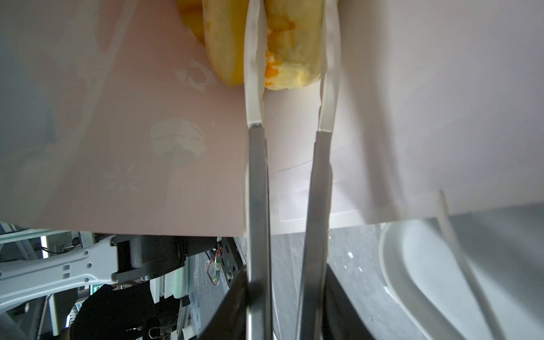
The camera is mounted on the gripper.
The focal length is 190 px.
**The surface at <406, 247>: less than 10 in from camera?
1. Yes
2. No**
1

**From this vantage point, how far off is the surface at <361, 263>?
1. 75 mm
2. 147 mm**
2

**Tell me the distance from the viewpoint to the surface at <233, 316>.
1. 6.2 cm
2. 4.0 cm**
1

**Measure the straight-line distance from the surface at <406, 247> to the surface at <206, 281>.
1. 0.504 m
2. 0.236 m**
1

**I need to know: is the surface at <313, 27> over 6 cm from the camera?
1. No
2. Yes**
2

